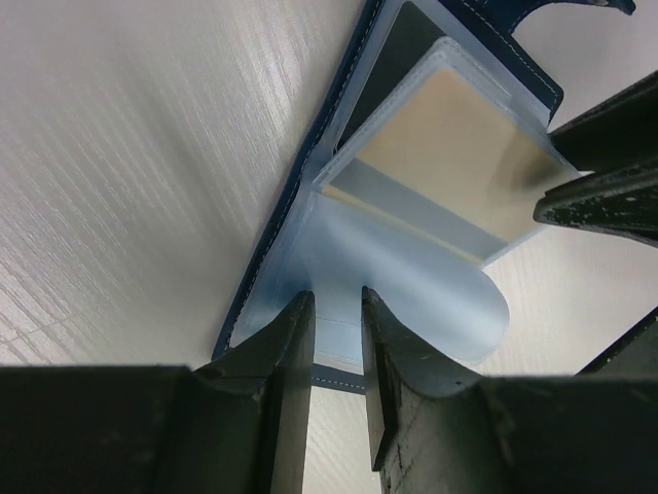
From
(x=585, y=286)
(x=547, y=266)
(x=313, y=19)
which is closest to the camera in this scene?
(x=313, y=19)

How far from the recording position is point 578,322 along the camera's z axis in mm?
255

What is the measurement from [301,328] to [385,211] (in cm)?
5.9

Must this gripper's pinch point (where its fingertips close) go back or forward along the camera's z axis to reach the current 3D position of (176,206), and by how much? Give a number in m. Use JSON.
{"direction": "back", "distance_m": 0.026}

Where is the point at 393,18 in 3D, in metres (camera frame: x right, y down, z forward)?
(0.019, -0.073, 0.127)

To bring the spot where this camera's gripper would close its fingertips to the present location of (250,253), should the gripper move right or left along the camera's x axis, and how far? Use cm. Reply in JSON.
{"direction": "left", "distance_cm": 3.0}

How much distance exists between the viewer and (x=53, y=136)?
10.4 cm

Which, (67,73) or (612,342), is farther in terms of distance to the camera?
(612,342)

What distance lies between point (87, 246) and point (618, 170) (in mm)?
154

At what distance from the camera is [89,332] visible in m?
0.124

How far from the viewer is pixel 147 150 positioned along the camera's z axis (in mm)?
115

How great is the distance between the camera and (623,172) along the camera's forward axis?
112 millimetres

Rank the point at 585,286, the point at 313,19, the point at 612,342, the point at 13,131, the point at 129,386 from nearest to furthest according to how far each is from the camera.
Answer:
the point at 129,386
the point at 13,131
the point at 313,19
the point at 585,286
the point at 612,342

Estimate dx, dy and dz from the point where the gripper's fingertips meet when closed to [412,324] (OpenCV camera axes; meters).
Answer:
(0.032, 0.013, 0.019)

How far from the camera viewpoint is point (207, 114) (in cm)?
11.9

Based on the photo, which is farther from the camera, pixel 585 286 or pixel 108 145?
pixel 585 286

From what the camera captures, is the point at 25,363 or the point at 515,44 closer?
the point at 25,363

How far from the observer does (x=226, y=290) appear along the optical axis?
0.140 metres

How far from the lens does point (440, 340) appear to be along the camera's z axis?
178mm

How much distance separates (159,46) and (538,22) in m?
0.146

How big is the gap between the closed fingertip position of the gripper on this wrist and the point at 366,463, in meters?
0.109

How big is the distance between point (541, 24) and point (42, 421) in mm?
200

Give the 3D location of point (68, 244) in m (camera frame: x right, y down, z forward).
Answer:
(-0.076, -0.001, 0.114)

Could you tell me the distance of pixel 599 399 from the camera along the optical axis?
3.2 centimetres

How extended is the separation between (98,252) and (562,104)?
19.9 centimetres

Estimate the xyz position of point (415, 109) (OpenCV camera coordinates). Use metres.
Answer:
(0.024, -0.040, 0.118)

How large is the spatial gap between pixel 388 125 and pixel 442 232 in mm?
53
